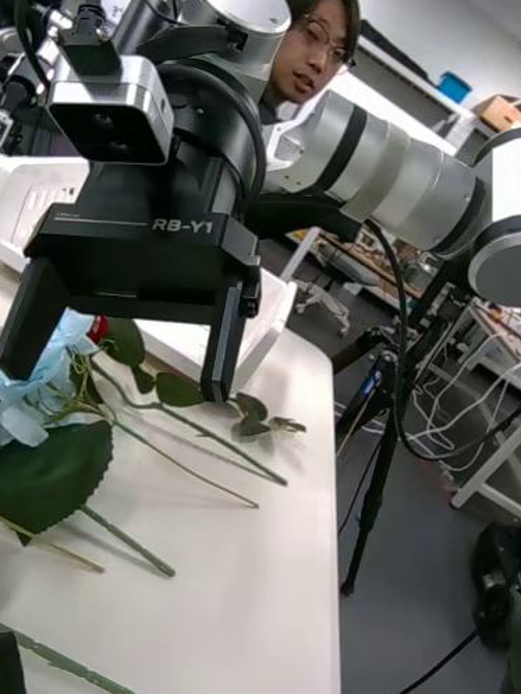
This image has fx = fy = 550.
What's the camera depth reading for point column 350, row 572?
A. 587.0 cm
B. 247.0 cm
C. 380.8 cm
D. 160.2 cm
D
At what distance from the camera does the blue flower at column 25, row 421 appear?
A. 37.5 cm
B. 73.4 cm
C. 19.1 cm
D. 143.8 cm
A
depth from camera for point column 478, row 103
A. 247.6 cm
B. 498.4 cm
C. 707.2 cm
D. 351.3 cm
B
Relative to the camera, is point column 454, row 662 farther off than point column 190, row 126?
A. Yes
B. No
A
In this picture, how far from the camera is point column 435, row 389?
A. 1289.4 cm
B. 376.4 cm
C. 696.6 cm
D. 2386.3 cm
B
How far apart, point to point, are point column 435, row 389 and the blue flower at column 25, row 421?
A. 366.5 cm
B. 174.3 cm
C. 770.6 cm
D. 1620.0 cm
A
